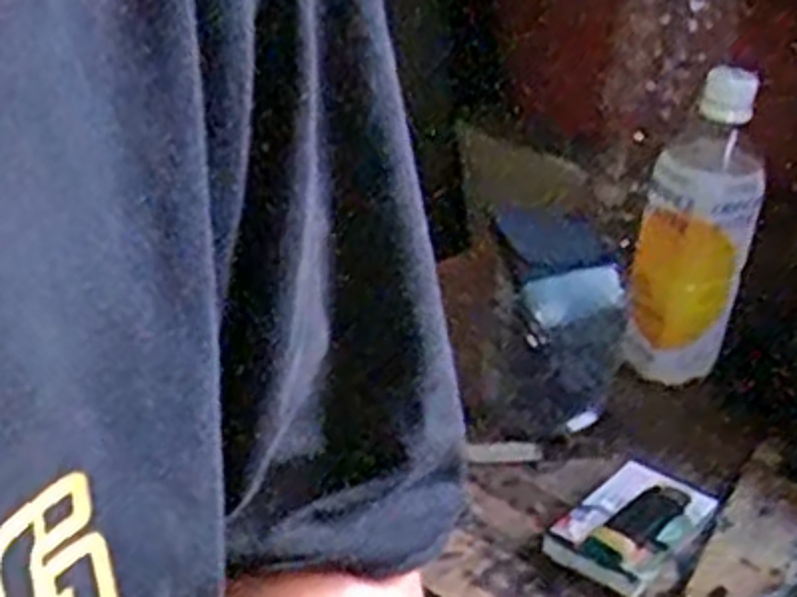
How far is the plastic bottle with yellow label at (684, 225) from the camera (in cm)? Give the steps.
Edge pixels: (738, 68), (655, 382)
Real span ≈ 21.6 cm
Apparent span = √((738 - 655)² + (382 - 68)²) = 325 px
Focal length ≈ 1130 px
Distance from the camera = focal length × real span / apparent span = 1130 × 21.6 / 325 = 75.1 cm
